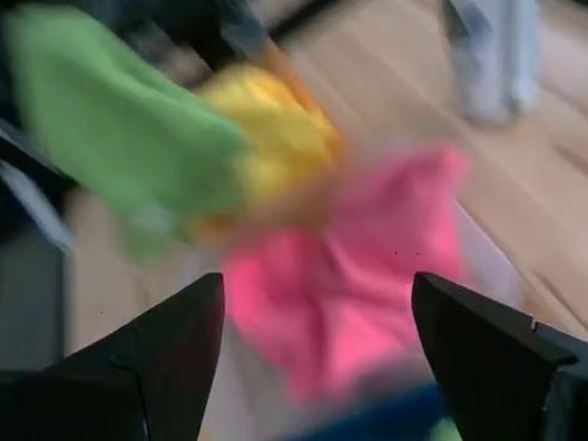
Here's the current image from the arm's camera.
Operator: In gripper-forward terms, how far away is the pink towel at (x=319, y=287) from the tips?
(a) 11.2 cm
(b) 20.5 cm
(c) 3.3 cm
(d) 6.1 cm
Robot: b
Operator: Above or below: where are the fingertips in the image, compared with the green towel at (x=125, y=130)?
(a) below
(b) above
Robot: a
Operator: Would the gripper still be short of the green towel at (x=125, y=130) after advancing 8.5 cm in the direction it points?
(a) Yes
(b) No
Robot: a
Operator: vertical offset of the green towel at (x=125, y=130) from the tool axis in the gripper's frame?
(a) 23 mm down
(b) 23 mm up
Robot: b
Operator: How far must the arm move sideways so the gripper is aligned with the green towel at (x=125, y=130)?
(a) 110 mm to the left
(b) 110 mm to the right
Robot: a
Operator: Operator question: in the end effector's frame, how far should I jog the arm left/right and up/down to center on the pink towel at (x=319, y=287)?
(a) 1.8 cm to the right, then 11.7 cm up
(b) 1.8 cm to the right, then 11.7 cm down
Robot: b
